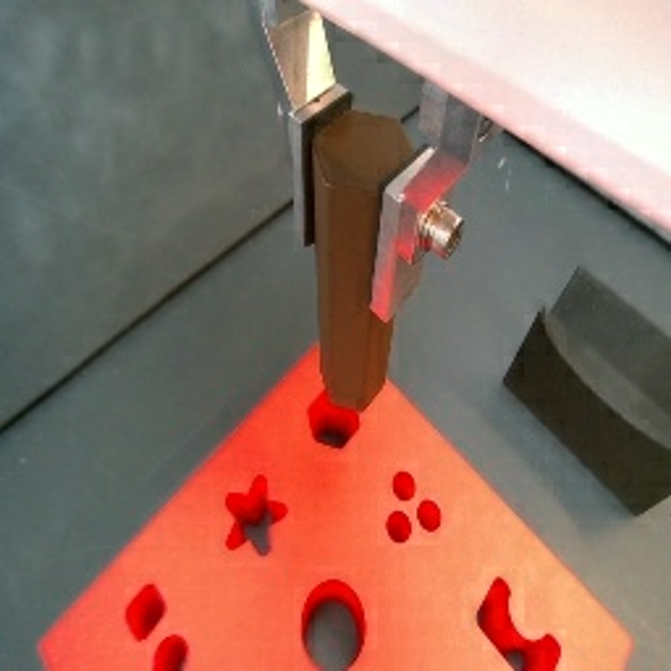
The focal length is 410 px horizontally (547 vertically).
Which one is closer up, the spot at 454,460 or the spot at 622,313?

the spot at 454,460

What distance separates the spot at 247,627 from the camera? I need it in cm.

approximately 22.1 cm

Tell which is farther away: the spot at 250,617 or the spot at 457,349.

the spot at 457,349

